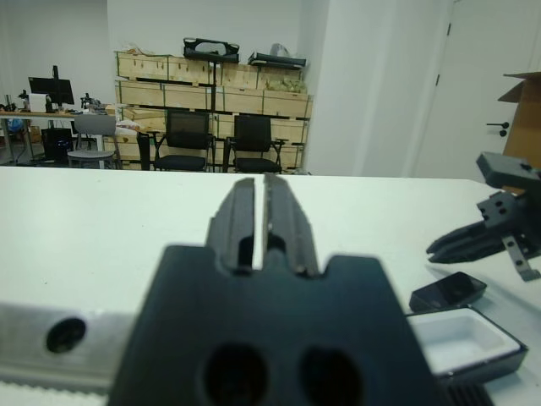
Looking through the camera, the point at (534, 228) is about 0.7 ft away.
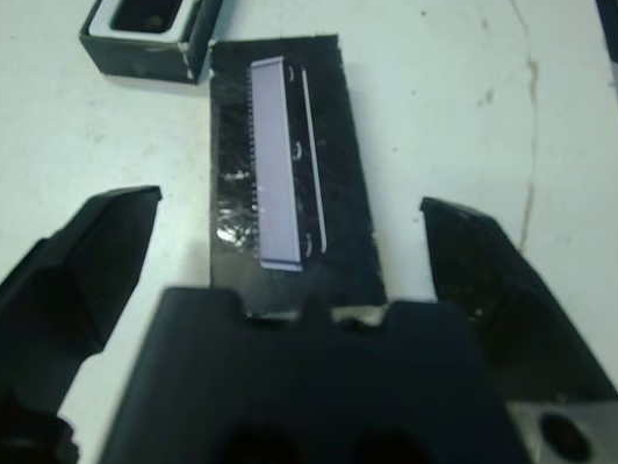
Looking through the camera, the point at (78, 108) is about 0.5 ft away.
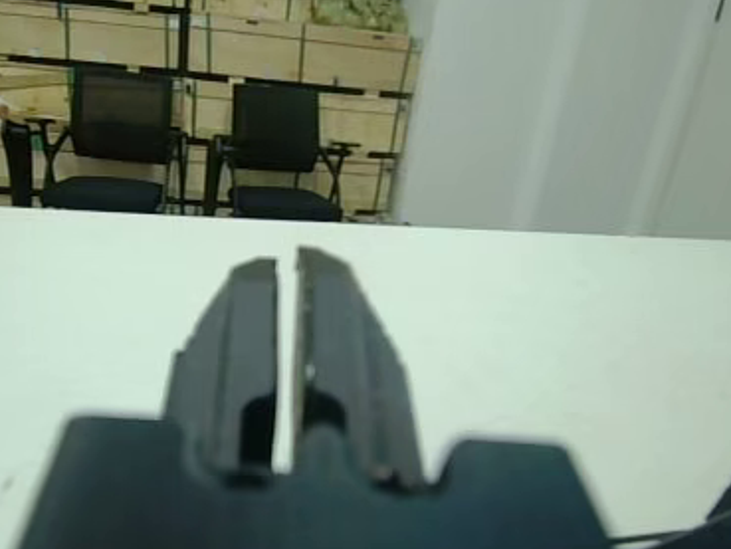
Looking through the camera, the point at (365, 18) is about 9.5 ft away.
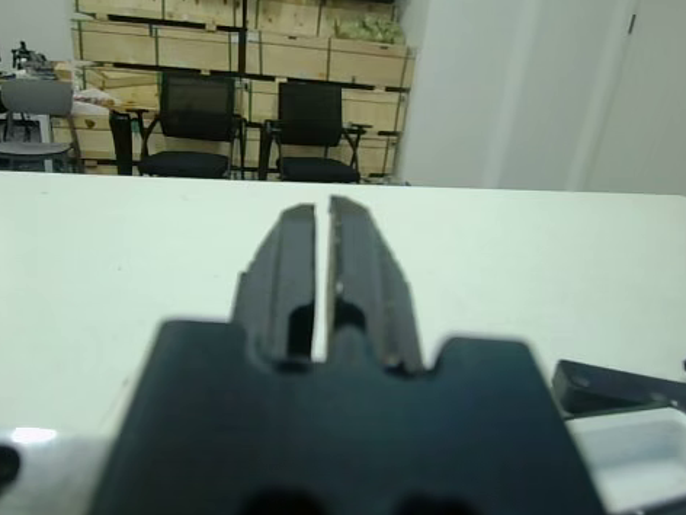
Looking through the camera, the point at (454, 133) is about 9.3 ft away.
